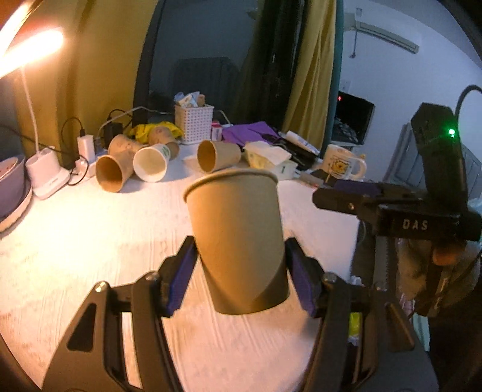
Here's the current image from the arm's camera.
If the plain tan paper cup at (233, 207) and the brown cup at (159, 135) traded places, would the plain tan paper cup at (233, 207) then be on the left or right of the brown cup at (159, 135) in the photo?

left

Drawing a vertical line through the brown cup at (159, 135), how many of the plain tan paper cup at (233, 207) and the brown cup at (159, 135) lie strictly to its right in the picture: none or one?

one

